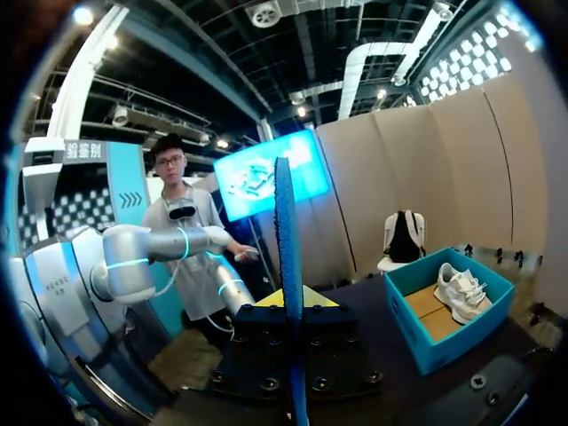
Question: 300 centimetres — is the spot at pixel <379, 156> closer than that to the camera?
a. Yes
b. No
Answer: a

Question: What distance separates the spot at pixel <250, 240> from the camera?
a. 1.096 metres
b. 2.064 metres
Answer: b

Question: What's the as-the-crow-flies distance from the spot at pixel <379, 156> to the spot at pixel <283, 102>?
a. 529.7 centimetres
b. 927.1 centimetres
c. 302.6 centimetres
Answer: a

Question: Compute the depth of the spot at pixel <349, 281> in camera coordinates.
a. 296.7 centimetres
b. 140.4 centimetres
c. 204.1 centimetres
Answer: c

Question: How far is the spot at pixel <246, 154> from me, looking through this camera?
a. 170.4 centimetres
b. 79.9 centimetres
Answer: a

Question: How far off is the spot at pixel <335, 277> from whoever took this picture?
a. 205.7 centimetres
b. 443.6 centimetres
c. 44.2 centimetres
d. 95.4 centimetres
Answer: a

